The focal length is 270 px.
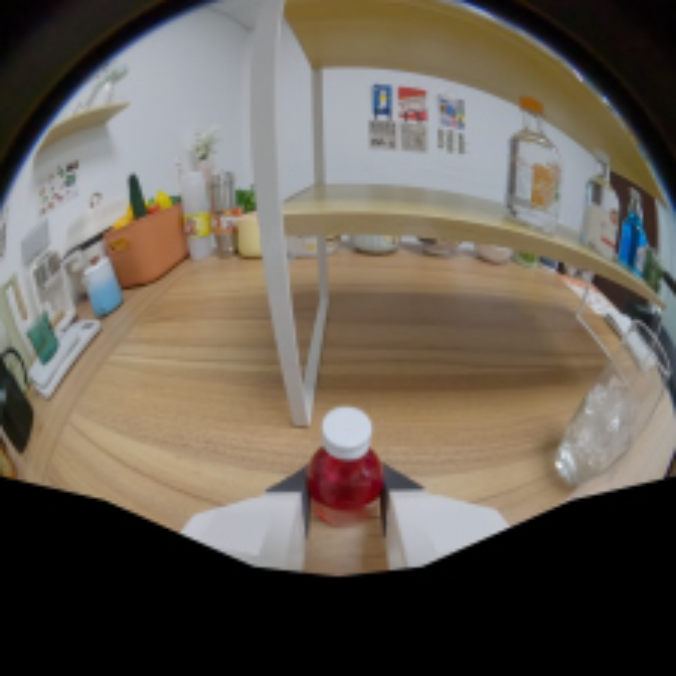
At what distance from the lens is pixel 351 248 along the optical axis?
0.54 meters

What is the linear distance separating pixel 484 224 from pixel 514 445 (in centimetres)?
17.8

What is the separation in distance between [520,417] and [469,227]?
18.7 cm

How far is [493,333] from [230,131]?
1.89 m

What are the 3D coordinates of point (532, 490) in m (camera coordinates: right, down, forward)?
(0.151, 0.117, 0.134)

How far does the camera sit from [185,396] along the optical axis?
0.729 ft

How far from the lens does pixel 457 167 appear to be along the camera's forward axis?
4.711 feet

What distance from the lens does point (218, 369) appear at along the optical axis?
0.833 feet

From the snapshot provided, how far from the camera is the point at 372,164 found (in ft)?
4.91

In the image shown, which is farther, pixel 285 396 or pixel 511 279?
pixel 511 279

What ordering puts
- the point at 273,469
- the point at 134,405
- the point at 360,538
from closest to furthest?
the point at 360,538 < the point at 273,469 < the point at 134,405

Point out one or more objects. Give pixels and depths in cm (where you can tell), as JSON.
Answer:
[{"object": "tabletop", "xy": [197, 384], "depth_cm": 23.6}, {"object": "white shelf post", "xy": [282, 258], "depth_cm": 11.5}, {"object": "orange pot", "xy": [146, 245], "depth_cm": 40.4}, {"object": "white-framed shelf", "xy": [454, 212]}, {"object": "clear glass bottle", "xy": [532, 170]}, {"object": "wooden worktop", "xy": [439, 363], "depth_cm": 25.6}]

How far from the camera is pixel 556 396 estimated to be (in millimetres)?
204

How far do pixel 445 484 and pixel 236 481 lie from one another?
5.84 inches

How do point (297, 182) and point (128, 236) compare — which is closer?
point (128, 236)

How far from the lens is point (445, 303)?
0.35 m

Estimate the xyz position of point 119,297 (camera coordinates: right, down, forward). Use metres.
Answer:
(-0.438, -0.085, 0.383)

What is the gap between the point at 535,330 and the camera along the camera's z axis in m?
0.30
